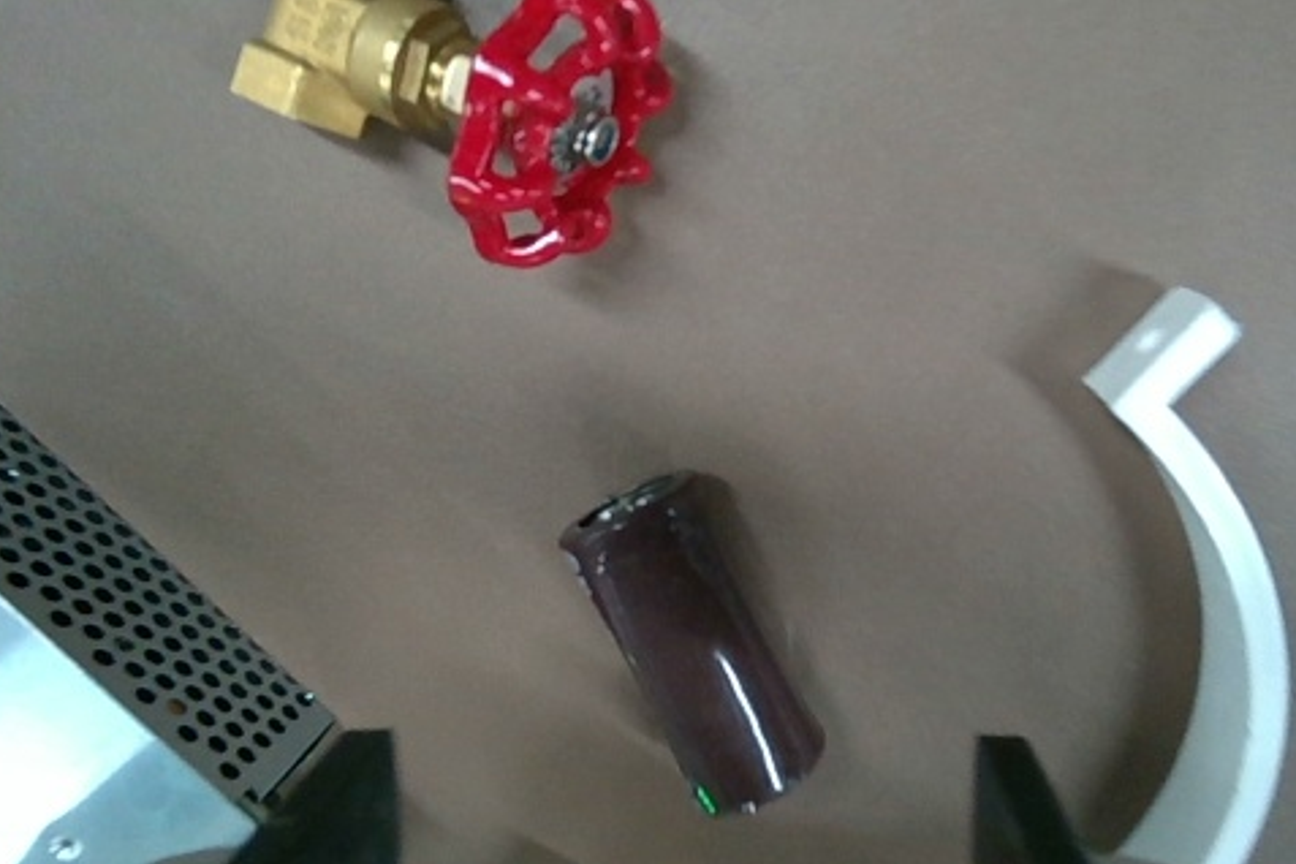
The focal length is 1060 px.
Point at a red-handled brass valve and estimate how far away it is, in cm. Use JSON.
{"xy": [552, 101], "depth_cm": 16.1}
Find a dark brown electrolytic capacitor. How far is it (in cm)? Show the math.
Position in the image: (745, 740)
Opposite edges: (627, 495), (785, 792)
Span in the image = √((785 - 627)² + (792 - 495)²) = 336 px
Physical span ≈ 6.4 cm
Depth = focal length · physical span / span in the image = 1060 · 6.4 / 336 = 20.2 cm
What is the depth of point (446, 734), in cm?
23.1
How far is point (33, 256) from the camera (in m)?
0.216
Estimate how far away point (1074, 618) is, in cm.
21.8
